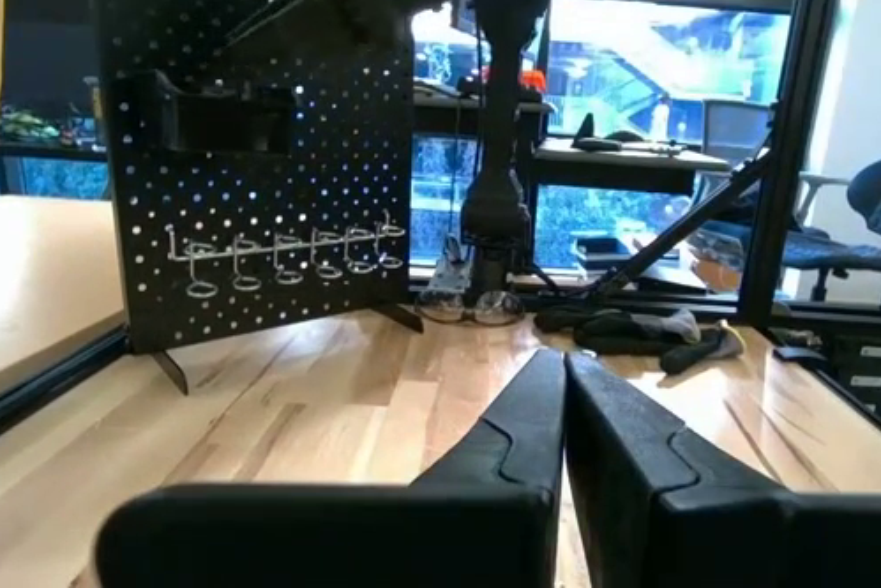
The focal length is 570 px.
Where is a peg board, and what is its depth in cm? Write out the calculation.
Pixel: (203, 198)
Edges: (109, 153), (411, 120)
Size in the image = √((411 - 109)² + (153 - 120)²) = 304 px
True size ≈ 28.7 cm
Depth = focal length · true size / size in the image = 570 · 28.7 / 304 = 53.8 cm
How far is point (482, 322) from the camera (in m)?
0.72
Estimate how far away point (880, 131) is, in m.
2.89
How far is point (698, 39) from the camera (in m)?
3.20
